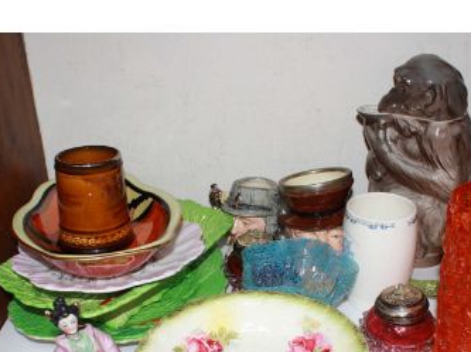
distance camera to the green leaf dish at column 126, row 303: 95.0 cm
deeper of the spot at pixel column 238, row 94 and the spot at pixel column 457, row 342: The spot at pixel column 238, row 94
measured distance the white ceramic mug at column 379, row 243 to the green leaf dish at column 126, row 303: 24.0 cm
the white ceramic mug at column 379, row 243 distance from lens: 100.4 cm
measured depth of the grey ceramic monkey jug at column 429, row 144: 102.3 cm
